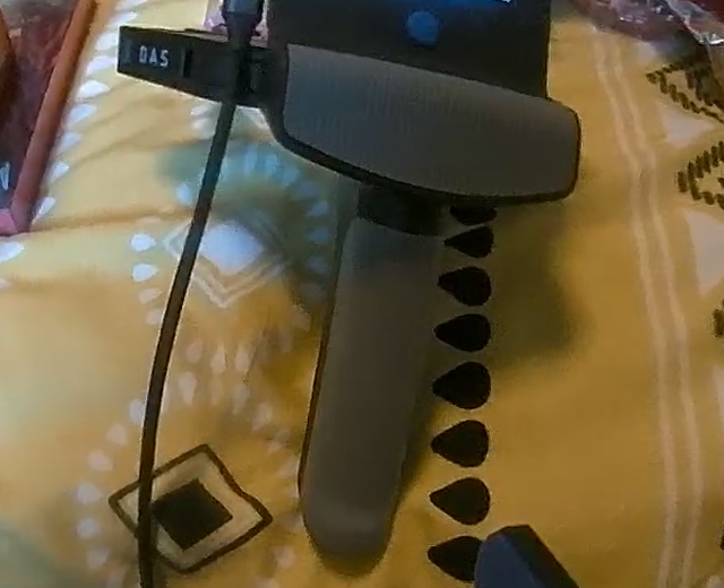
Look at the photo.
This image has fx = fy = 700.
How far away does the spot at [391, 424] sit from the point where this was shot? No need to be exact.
Approximately 8 in.
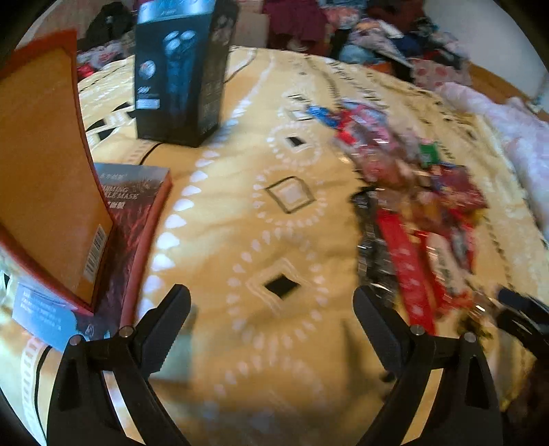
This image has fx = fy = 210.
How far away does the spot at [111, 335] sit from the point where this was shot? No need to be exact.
Approximately 3 in.
